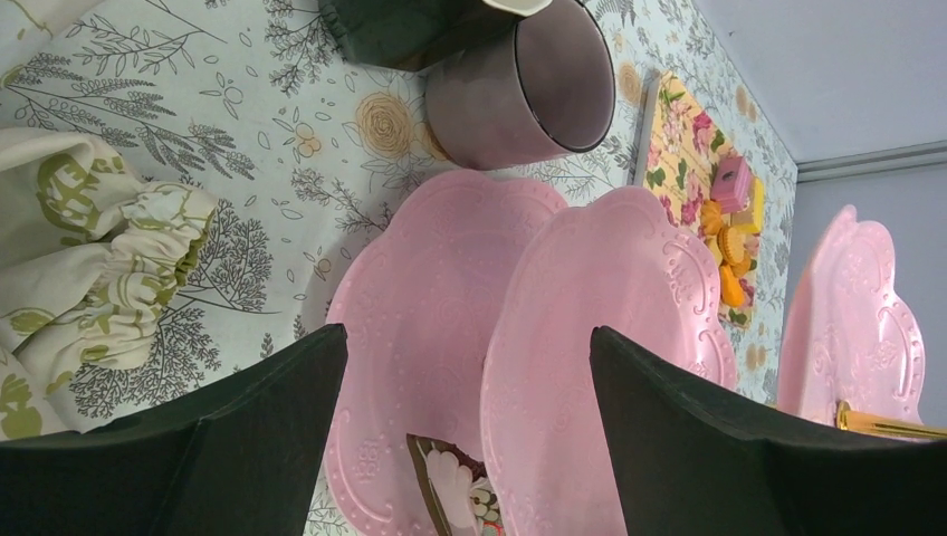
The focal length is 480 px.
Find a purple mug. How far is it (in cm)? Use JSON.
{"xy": [520, 94], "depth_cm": 24.4}
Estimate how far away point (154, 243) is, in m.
0.184
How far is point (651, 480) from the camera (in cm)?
9.9
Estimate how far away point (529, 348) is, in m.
0.204
